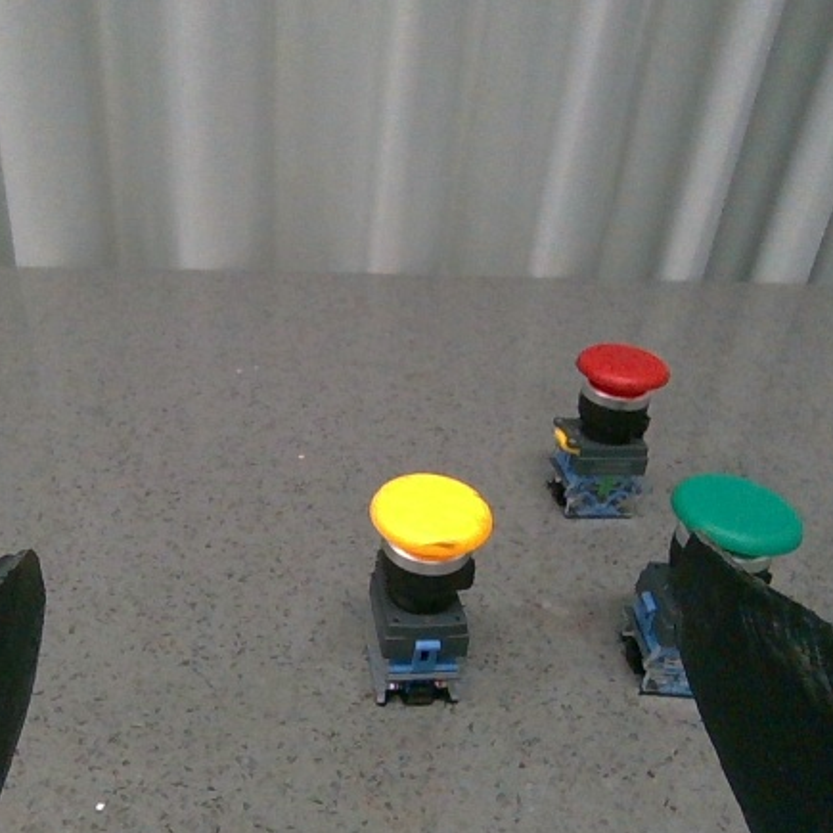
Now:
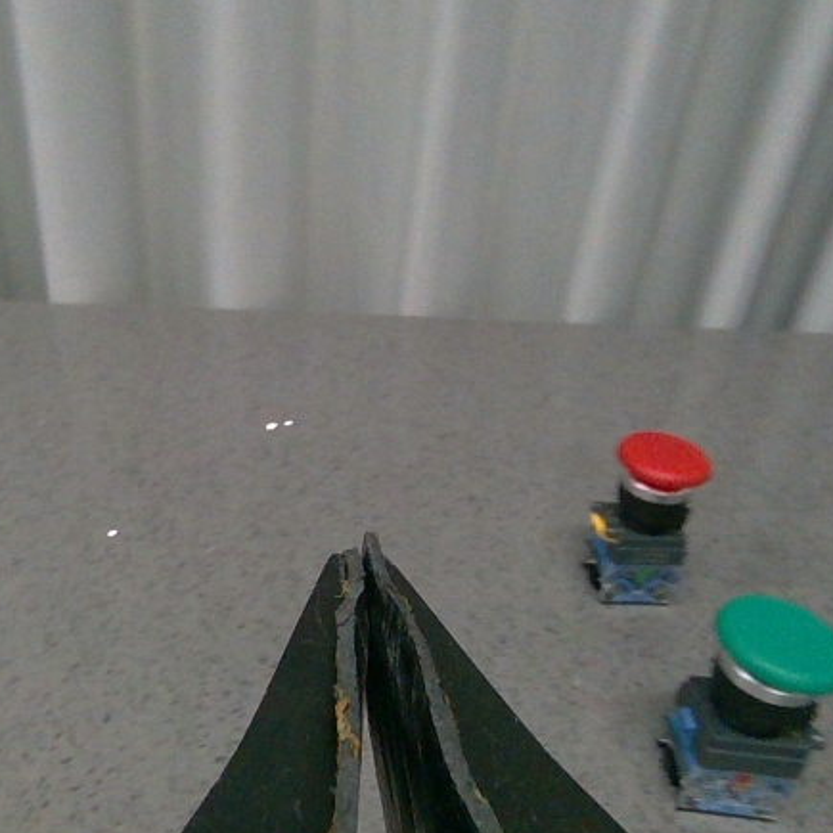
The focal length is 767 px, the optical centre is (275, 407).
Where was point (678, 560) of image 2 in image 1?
[640, 469]
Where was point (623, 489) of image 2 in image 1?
[582, 398]
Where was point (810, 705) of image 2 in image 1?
[764, 573]
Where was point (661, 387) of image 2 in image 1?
[624, 331]
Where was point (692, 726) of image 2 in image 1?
[651, 608]
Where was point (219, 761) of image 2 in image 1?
[183, 665]
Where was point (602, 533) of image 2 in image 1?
[564, 445]
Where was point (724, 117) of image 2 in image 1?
[680, 70]
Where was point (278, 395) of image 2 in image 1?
[246, 343]
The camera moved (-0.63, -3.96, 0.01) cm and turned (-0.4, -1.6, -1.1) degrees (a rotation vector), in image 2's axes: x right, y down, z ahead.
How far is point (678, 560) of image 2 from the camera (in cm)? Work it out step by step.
In image 1: (640, 469)
Lens distortion: small
With the camera's turn undone = (640, 469) rotated by (0.4, 1.6, 1.1) degrees = (665, 472)
Disparity in y = 472 − 560 = -88 px
Pixels from centre = 472 − 407 = 65 px
Depth = (focal length × move down − pixels from centre × move ahead) ÷ disparity = (767 × (-3.96) − 65 × 0.01) ÷ (-88) = (-3037.32 − 0.65) ÷ (-88) = -3037.97 ÷ (-88) = 34.5 cm
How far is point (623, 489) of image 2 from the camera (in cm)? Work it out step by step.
In image 1: (582, 398)
Lens distortion: small
With the camera's turn undone = (582, 398) rotated by (0.4, 1.6, 1.1) degrees = (607, 399)
Disparity in y = 399 − 489 = -90 px
Pixels from centre = 399 − 407 = -8 px
Depth = (focal length × move down − pixels from centre × move ahead) ÷ disparity = (767 × (-3.96) − (-8) × 0.01) ÷ (-90) = (-3037.32 − (-0.08)) ÷ (-90) = -3037.24 ÷ (-90) = 33.7 cm
